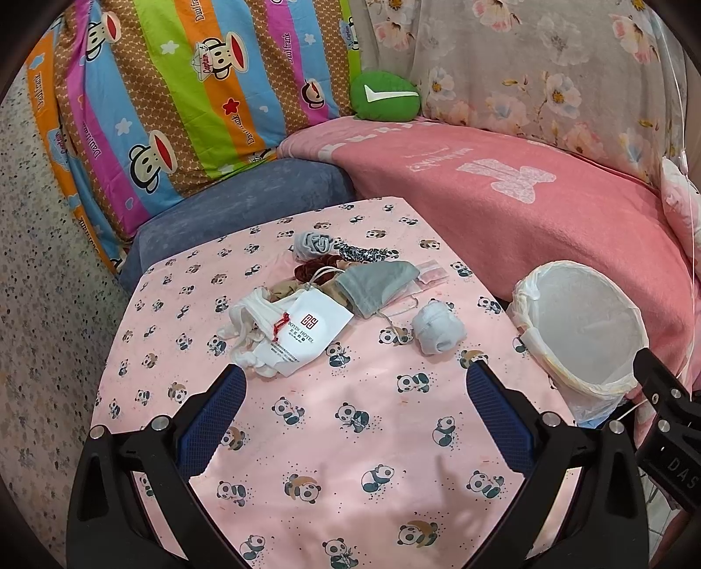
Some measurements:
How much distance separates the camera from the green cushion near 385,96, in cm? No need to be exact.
107 cm
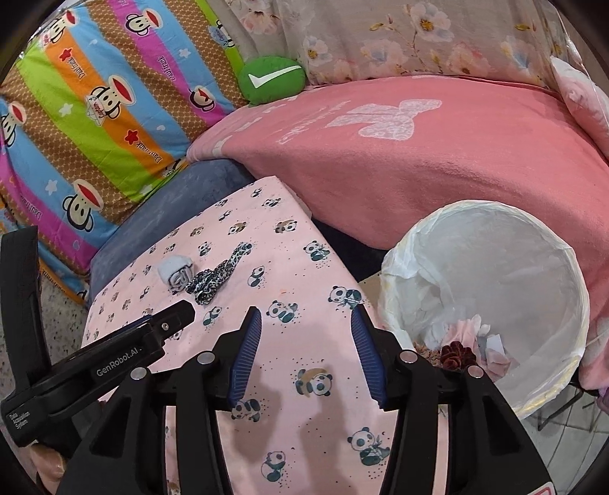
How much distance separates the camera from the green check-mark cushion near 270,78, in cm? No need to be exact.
94 cm
